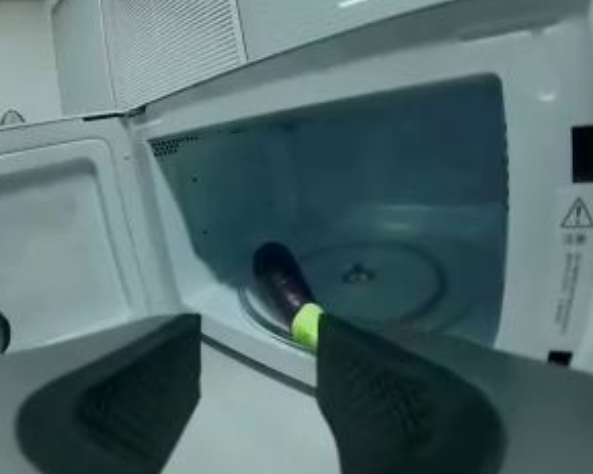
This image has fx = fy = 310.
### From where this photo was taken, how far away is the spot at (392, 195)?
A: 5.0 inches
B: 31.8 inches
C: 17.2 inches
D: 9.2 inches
C

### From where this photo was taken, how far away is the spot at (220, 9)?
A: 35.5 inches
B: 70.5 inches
A

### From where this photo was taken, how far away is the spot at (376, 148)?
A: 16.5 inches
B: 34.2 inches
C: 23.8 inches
A

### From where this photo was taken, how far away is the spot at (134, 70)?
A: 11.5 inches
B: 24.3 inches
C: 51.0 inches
C

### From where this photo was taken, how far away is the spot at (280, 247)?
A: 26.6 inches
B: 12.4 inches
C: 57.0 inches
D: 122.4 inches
B

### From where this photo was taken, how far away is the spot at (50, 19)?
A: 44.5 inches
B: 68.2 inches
B

